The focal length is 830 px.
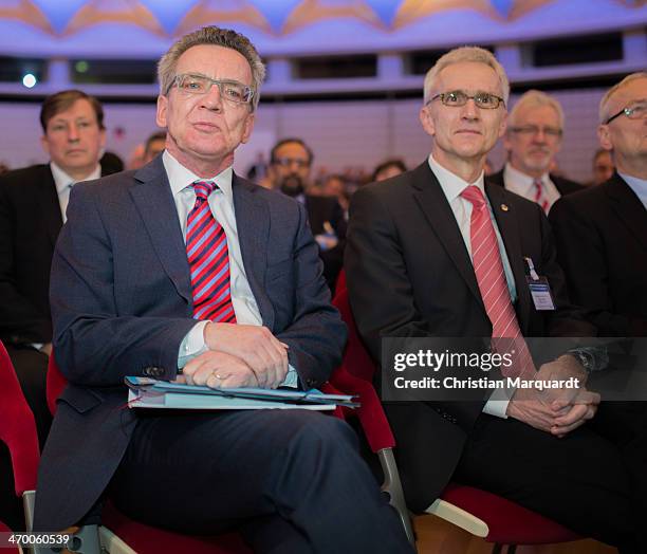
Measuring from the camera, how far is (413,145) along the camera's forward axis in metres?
15.0

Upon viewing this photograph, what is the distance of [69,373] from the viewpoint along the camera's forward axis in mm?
1866

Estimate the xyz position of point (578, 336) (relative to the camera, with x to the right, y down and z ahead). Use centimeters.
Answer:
(76, 18, 246)

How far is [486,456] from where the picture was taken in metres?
2.14

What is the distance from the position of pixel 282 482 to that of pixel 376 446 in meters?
0.55

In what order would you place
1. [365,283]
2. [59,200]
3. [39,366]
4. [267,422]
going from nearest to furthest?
1. [267,422]
2. [365,283]
3. [39,366]
4. [59,200]

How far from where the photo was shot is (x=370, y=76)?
1544cm

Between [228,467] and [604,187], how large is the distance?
1.88 meters

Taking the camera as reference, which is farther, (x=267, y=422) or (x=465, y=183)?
(x=465, y=183)

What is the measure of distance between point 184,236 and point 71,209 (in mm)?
280

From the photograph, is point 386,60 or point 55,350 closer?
point 55,350

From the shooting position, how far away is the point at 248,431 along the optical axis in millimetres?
1610

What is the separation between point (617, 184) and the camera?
2906 mm

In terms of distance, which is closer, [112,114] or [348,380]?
[348,380]

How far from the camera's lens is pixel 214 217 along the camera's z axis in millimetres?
2137

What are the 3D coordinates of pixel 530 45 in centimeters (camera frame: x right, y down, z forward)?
(359, -401, 1436)

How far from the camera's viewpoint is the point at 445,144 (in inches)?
103

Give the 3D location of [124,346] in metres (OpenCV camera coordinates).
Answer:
(-0.44, 0.15, 1.80)

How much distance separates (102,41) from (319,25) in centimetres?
414

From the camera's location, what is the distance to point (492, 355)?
2.29m

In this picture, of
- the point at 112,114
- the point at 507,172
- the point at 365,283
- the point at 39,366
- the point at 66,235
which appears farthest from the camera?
the point at 112,114

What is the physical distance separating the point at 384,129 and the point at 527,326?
42.4 ft

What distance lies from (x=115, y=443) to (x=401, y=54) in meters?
14.4
